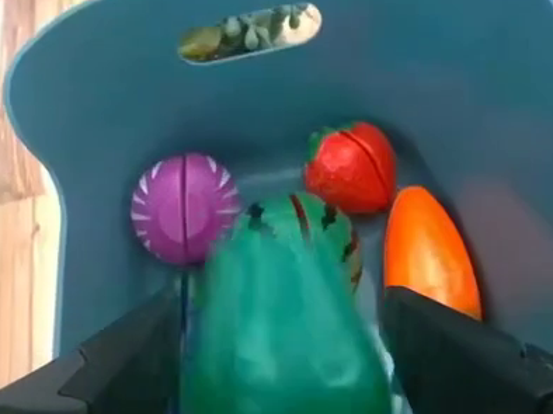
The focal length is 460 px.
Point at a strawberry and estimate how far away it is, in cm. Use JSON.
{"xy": [348, 169], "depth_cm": 21.0}
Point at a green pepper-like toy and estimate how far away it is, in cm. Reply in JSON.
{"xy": [287, 396], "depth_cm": 6.6}
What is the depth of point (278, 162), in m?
0.243
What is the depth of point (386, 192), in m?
0.218
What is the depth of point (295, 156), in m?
0.241
